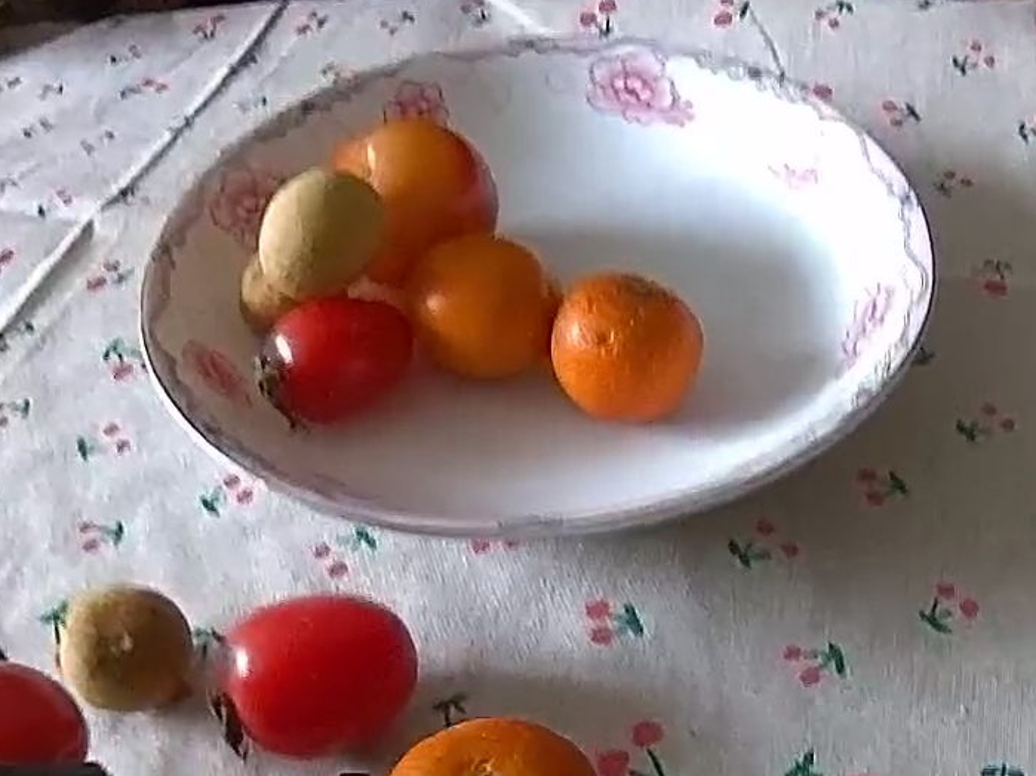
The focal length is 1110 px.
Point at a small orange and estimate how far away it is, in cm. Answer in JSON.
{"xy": [482, 292], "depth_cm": 23.4}
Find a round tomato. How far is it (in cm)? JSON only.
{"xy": [317, 673], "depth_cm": 19.1}
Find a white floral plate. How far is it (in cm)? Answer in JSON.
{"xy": [713, 178], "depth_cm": 28.6}
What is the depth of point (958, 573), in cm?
21.5
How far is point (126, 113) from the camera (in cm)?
37.0
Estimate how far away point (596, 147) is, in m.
0.299
